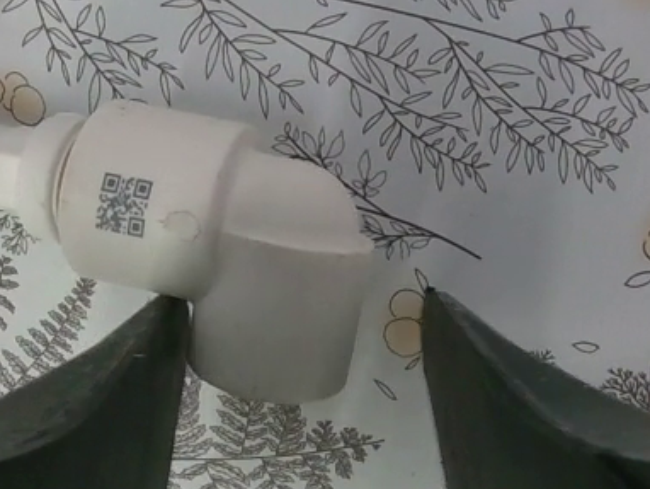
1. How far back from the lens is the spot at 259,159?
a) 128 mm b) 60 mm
a) 128 mm
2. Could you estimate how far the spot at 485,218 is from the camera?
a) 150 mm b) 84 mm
a) 150 mm
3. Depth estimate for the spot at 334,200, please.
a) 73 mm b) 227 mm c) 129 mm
c) 129 mm
